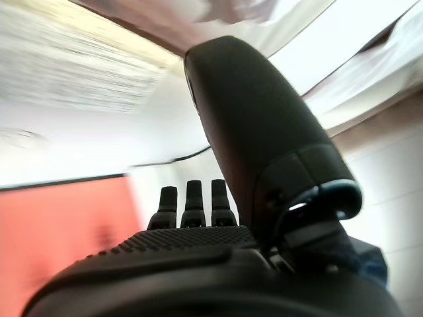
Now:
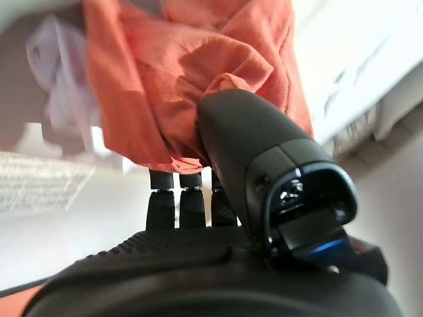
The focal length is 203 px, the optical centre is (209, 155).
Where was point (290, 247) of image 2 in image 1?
on the gripper
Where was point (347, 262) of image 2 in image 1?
on the gripper
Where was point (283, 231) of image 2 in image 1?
on the gripper
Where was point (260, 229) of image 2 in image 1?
on the gripper
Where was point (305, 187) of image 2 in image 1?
on the gripper
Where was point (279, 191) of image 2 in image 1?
on the gripper
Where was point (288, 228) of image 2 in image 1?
on the gripper
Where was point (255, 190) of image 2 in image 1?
on the gripper
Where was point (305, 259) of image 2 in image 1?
on the gripper
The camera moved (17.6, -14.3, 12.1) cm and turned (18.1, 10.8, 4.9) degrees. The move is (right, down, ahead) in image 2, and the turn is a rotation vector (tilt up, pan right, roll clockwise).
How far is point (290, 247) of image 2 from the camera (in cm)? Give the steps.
Match in image 1: it moves with the camera, so can't triangulate
Estimated depth ≈ 4.9 cm
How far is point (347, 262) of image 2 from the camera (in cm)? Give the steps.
Match in image 1: it moves with the camera, so can't triangulate
Estimated depth ≈ 4.8 cm
